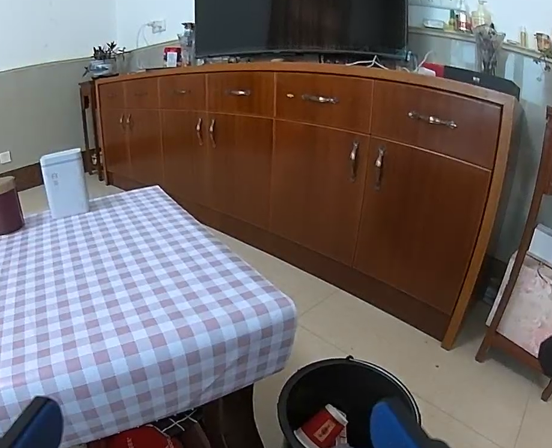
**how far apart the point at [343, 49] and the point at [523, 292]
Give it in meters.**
1.042 meters

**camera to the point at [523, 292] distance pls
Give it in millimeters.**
879 millimeters

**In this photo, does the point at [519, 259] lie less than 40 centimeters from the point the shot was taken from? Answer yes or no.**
no

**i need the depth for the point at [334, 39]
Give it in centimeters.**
132.1 centimeters

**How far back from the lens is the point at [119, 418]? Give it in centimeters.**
30.8 centimeters

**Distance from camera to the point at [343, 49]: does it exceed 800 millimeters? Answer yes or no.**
yes

